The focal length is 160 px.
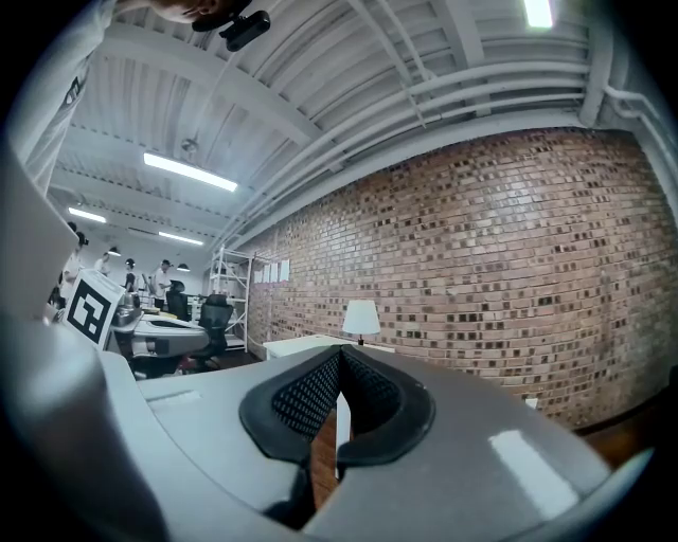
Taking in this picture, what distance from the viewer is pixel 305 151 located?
1.434 metres

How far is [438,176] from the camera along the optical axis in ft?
3.589

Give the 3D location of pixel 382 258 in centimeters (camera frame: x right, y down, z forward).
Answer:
(34.8, -6.9, 130.0)

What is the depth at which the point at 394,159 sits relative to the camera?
136.8 cm

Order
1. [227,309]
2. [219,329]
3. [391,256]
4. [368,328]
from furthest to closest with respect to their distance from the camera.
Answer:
[227,309]
[219,329]
[391,256]
[368,328]

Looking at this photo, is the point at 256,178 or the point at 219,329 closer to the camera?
the point at 219,329

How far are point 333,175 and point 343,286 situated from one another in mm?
1428

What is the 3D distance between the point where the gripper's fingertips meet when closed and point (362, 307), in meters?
0.763

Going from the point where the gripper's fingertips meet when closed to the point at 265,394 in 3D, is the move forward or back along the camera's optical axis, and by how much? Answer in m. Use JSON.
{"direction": "back", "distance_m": 0.055}

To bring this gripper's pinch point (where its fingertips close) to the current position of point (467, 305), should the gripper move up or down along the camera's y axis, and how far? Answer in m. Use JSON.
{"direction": "down", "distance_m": 0.194}

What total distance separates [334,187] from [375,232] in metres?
0.875

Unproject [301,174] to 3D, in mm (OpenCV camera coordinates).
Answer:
(-468, -1103, 1713)

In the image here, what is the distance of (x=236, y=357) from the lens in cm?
227.2

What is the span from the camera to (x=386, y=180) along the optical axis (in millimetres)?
1403

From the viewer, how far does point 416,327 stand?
1.036m

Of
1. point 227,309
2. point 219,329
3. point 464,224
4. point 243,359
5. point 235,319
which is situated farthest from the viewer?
point 235,319

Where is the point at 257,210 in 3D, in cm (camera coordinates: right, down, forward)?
(-145.8, -100.3, 254.5)

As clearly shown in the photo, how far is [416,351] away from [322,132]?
2.401 meters

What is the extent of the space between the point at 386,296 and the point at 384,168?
1.251m

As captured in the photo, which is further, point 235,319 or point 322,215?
point 235,319

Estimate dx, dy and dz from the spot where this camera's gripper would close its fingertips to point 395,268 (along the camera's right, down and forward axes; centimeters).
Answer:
(43.6, -4.3, 111.2)

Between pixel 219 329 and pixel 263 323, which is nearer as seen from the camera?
pixel 219 329

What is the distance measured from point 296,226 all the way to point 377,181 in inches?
50.03

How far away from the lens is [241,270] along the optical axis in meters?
3.255

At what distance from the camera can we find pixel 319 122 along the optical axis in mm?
1473

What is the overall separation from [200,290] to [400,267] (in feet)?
19.401

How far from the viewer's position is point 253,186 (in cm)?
253.9
